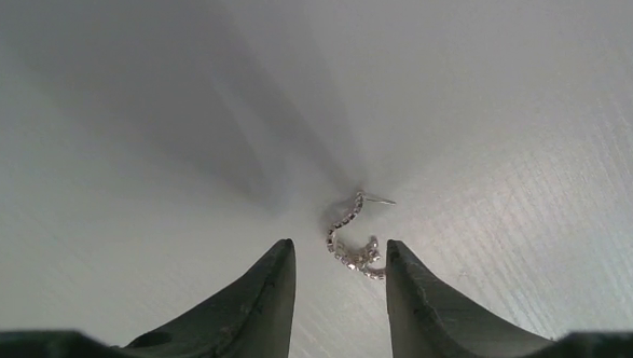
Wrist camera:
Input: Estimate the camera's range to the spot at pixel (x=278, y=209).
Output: Approximately 6.3 in.
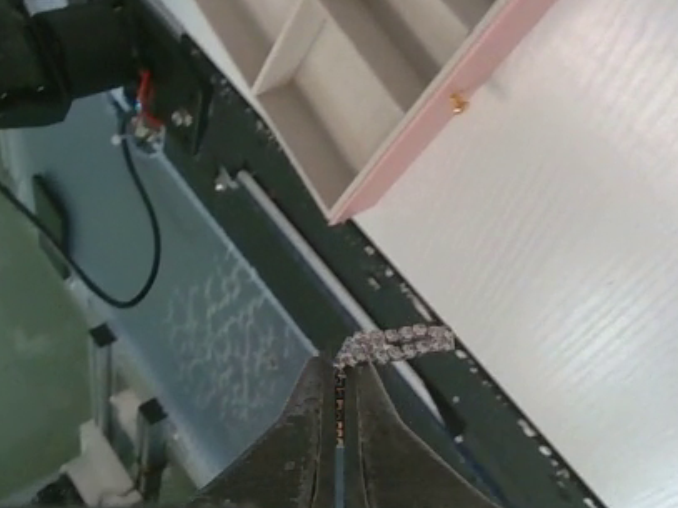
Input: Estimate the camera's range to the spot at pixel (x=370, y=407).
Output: Approximately 4.4 in.
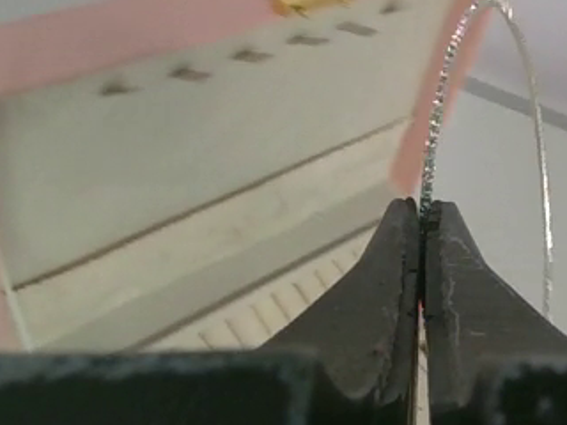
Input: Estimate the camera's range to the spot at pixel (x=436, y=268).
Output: Approximately 4.2 in.
